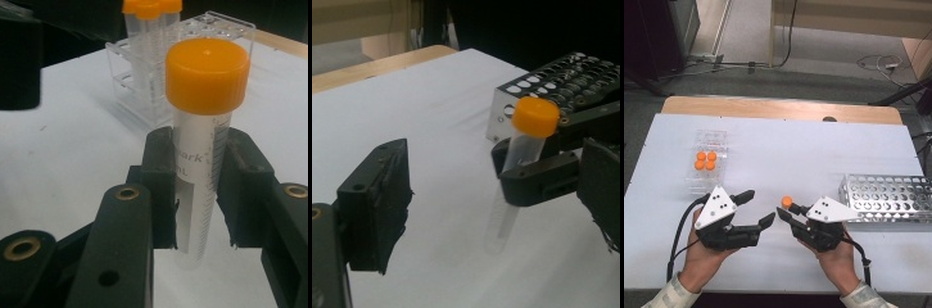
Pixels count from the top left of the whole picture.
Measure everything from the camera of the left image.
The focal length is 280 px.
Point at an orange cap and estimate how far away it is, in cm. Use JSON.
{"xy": [207, 73], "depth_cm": 5.4}
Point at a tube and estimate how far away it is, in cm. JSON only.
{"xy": [202, 159], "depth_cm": 7.3}
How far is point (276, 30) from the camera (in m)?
1.375
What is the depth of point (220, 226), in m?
0.213
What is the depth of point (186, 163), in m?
0.075
